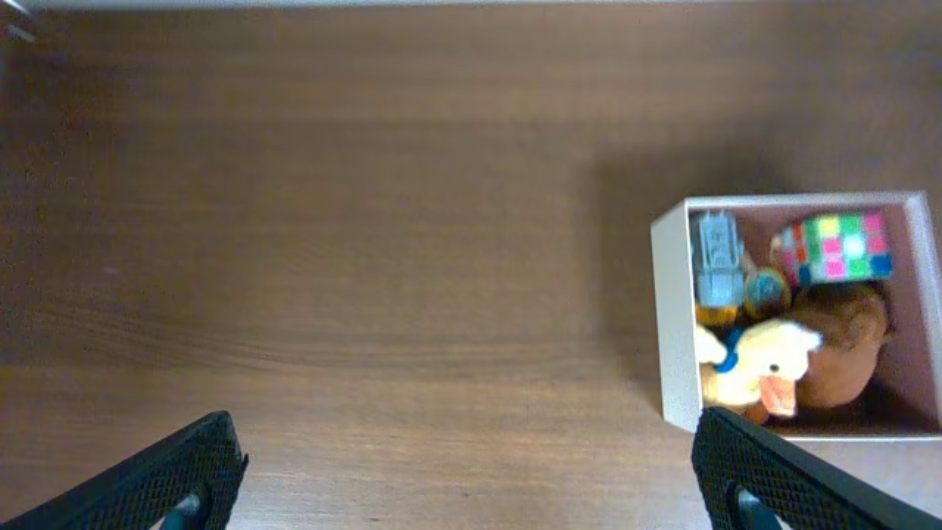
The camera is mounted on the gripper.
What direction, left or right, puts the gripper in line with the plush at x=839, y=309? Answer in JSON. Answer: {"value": "right"}
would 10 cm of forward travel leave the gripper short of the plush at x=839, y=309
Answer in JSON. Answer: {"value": true}
